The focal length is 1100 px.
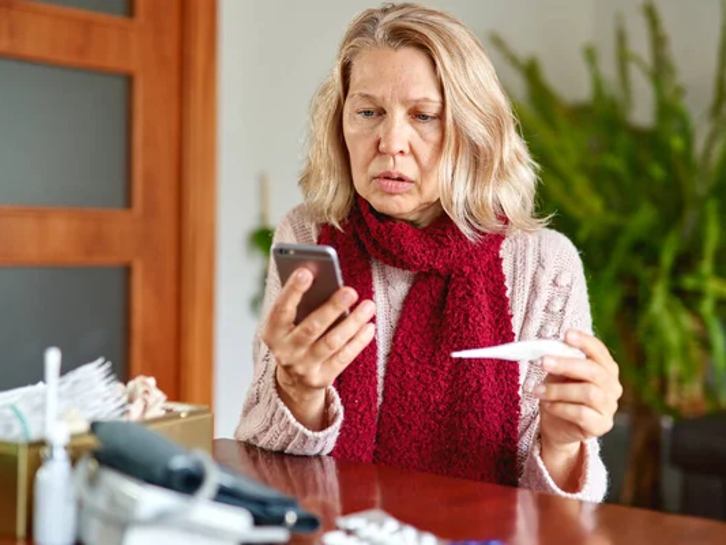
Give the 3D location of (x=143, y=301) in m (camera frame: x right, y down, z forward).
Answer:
(-0.66, 0.09, 3.31)

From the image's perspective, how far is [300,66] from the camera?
3686mm

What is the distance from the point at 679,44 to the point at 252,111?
1.98 metres

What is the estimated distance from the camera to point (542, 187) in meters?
4.04

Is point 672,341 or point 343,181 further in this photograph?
point 672,341

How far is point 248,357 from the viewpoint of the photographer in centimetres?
357

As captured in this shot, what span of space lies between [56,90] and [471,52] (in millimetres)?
1729

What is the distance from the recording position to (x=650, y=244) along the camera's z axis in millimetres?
3939

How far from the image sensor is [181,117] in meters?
3.36

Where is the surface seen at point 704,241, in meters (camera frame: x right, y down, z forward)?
(1.17, -0.10, 3.76)

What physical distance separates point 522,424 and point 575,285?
25 cm

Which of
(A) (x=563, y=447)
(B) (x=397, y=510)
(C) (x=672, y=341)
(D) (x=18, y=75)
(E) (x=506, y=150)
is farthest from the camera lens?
(C) (x=672, y=341)

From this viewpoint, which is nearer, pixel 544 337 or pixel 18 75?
pixel 544 337

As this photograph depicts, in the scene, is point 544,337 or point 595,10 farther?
point 595,10

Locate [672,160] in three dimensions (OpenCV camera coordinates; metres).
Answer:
(1.11, -0.40, 3.95)

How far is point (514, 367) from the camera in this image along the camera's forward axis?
1.72 meters

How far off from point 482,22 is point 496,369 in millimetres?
2912

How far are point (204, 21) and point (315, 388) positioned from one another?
209cm

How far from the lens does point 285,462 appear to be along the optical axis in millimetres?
1468

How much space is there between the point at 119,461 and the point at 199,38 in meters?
2.51

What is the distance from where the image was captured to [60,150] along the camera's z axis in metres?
3.13

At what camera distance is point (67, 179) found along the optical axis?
3140mm

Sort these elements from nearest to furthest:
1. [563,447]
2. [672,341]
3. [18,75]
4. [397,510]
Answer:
[397,510] → [563,447] → [18,75] → [672,341]
